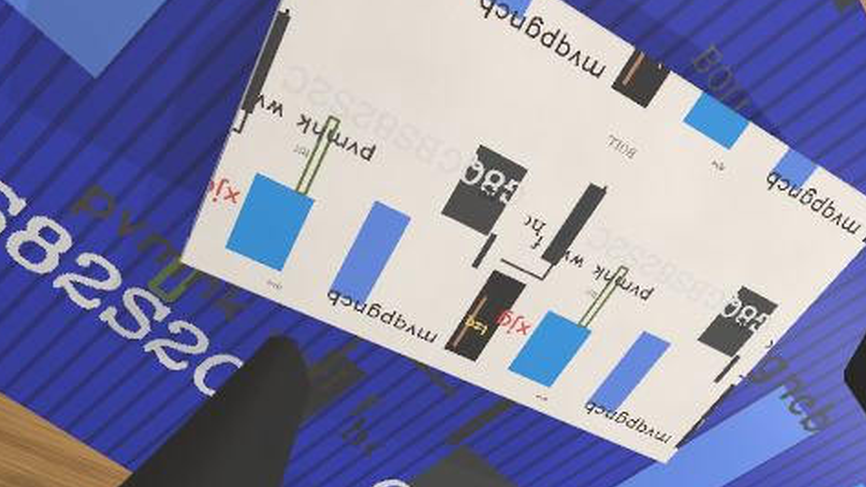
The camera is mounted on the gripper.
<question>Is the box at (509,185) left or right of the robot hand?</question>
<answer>The box at (509,185) is positioned to the gripper's left.</answer>
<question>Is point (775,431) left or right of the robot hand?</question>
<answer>Point (775,431) is positioned to the gripper's right.</answer>
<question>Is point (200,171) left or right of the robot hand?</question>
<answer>Point (200,171) is positioned to the gripper's left.</answer>
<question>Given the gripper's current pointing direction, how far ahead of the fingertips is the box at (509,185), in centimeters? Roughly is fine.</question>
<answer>The approach depth from the fingertips to the box at (509,185) is about 6 centimeters.</answer>
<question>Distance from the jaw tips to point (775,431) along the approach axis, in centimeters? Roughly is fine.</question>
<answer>For the fingertips to be even with point (775,431), the arm must advance 7 centimeters.</answer>
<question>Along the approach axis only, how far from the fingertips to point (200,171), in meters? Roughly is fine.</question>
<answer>Looking down the gripper's axis, the fingertips are behind point (200,171) by 0.09 meters.</answer>
